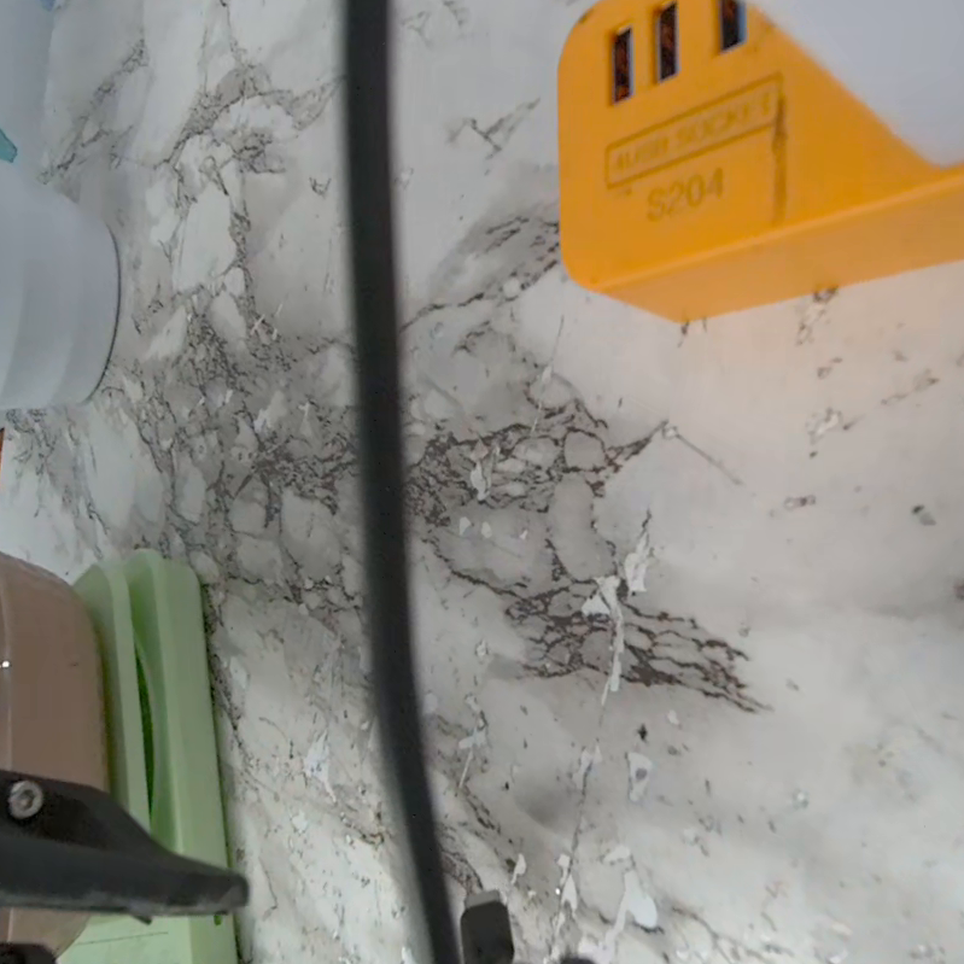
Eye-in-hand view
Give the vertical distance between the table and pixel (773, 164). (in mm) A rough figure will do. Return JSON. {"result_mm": 31}
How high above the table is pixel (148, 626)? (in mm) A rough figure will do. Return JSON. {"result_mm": 24}
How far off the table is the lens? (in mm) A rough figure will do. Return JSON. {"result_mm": 145}
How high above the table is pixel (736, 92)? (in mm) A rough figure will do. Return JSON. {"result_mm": 31}
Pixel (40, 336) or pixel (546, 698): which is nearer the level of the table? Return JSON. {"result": "pixel (546, 698)"}
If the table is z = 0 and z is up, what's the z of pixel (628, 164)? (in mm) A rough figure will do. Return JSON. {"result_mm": 32}
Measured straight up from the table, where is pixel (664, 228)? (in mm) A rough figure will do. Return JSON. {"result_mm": 31}
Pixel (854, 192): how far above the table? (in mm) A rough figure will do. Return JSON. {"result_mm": 30}
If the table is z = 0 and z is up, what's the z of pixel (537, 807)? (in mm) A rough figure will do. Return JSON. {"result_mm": 0}
